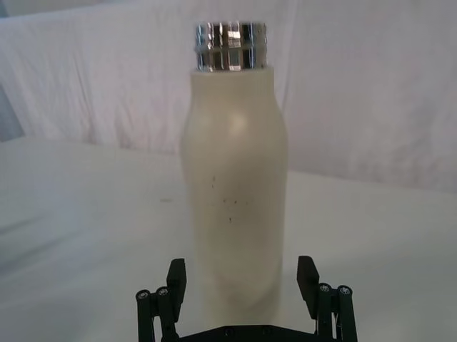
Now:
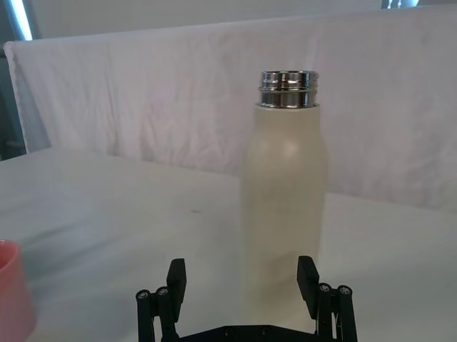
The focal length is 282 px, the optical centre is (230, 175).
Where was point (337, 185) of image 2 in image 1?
[322, 165]
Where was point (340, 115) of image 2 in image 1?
[322, 89]
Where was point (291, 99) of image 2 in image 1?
[233, 58]
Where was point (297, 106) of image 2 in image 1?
[241, 68]
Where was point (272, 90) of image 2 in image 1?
[209, 49]
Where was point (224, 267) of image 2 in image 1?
[193, 260]
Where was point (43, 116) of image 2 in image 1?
[13, 104]
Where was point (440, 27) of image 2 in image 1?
out of view
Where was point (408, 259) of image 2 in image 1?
[394, 243]
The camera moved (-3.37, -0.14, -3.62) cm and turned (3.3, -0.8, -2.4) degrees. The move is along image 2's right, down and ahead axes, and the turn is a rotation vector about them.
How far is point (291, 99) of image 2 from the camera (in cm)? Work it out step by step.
In image 1: (233, 58)
Lens distortion: small
Corrected for the turn = (233, 58) rotated by (-3.3, 0.8, 2.4) degrees = (241, 77)
Parallax in x = 241 - 291 = -50 px
Pixels from centre = 241 - 230 = 11 px
Depth = (focal length * move right - pixels from centre * move ahead) / parallax = (282 * (-3.37) - 11 * (-3.62)) / (-50) = (-950.34 - (-39.82)) / (-50) = -910.52 / (-50) = 18.2 cm
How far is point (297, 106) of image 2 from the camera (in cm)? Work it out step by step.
In image 1: (241, 68)
Lens distortion: small
Corrected for the turn = (241, 68) rotated by (-3.3, 0.8, 2.4) degrees = (249, 87)
Parallax in x = 249 - 297 = -48 px
Pixels from centre = 249 - 230 = 19 px
Depth = (focal length * move right - pixels from centre * move ahead) / parallax = (282 * (-3.37) - 19 * (-3.62)) / (-48) = (-950.34 - (-68.78)) / (-48) = -881.56 / (-48) = 18.4 cm
